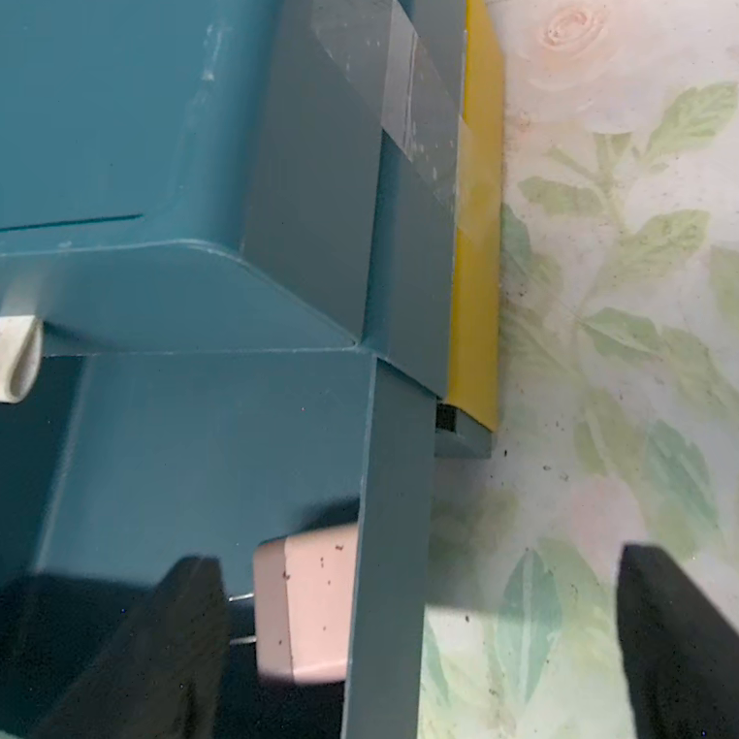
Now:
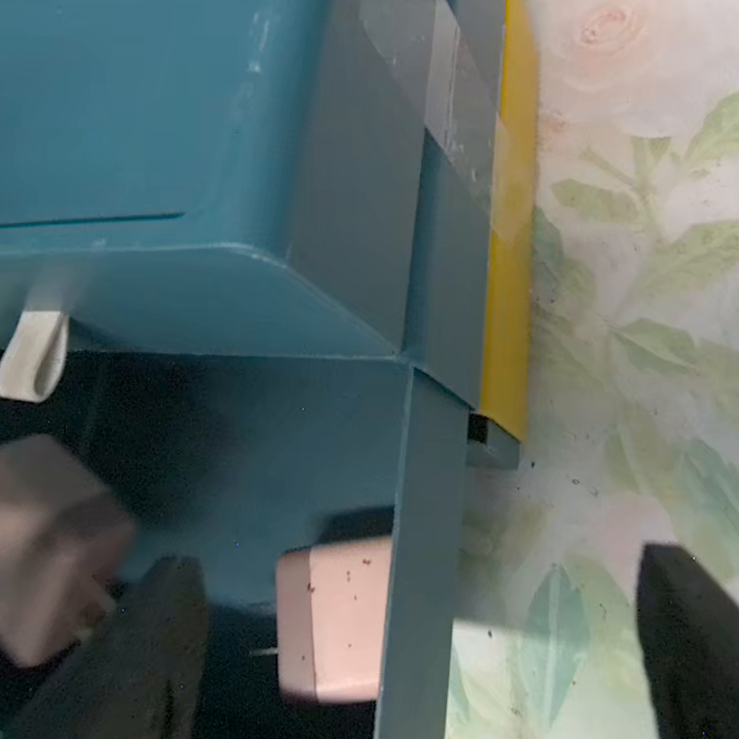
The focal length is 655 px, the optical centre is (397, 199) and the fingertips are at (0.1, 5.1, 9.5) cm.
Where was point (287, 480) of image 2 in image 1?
[261, 474]
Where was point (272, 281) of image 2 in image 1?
[229, 275]
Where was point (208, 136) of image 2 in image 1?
[166, 141]
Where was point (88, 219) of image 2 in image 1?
[54, 223]
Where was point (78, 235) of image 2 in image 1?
[44, 238]
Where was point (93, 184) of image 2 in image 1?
[57, 190]
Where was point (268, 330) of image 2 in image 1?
[230, 324]
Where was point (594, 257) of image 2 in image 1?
[560, 251]
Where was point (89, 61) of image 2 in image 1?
[53, 74]
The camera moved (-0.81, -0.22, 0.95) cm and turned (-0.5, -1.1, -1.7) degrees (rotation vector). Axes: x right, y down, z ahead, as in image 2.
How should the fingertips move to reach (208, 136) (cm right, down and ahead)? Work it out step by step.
In image 1: (166, 141)
Lens distortion: small
Corrected for the turn = (166, 141) rotated by (0.5, 1.1, 1.7) degrees = (182, 129)
Parallax in x = 182 - 208 = -26 px
Pixels from centre = 182 - 397 = -215 px
Depth = (focal length * move right - pixels from centre * move ahead) / parallax = (655 * (-0.81) - (-215) * 0.95) / (-26) = (-530.55 - (-204.25)) / (-26) = -326.3 / (-26) = 12.6 cm
Right of the camera = (x - centre x) * depth / focal length = (208 - 397) * 12.6 / 655 = -3.6 cm
Down from the camera = (y - centre y) * depth / focal length = (136 - 199) * 12.6 / 655 = -1.2 cm
From the fingertips = (right, down, depth) - fingertips = (-3.6, -1.2, 12.6) - (0.1, 5.1, 9.5) = (-3.7, -6.3, 3.1) cm
Would the fingertips close on that exact spot? no
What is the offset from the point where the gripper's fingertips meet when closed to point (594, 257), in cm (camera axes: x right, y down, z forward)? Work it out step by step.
In image 1: (560, 251)
Lens distortion: small
Corrected for the turn = (560, 251) rotated by (0.5, 1.1, 1.7) degrees = (572, 251)
Parallax in x = 572 - 594 = -22 px
Pixels from centre = 572 - 397 = 175 px
Depth = (focal length * move right - pixels from centre * move ahead) / parallax = (655 * (-0.81) - 175 * 0.95) / (-22) = (-530.55 - 166.25) / (-22) = -696.8 / (-22) = 31.7 cm
Right of the camera ~ 9.5 cm
Down from the camera ~ 2.6 cm
From the fingertips = (right, down, depth) - fingertips = (9.5, 2.6, 31.7) - (0.1, 5.1, 9.5) = (9.4, -2.5, 22.2) cm
Would the fingertips close on that exact spot? no
